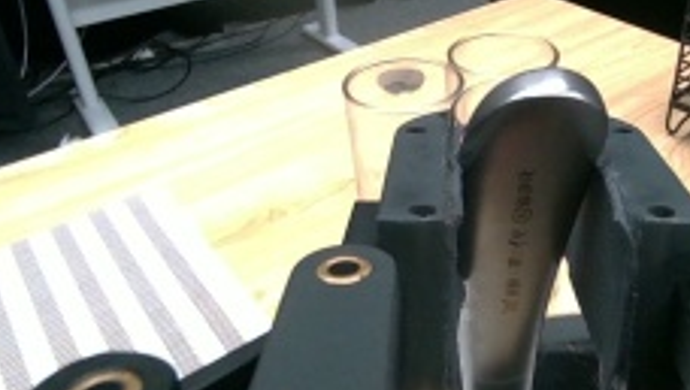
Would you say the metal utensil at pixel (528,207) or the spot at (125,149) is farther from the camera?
The spot at (125,149).
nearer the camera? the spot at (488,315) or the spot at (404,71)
The spot at (488,315).
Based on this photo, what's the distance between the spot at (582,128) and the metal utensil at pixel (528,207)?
Approx. 0.6 inches.
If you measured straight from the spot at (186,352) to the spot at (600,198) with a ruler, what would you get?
Approx. 12.0 inches.
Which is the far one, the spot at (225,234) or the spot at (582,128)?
The spot at (225,234).
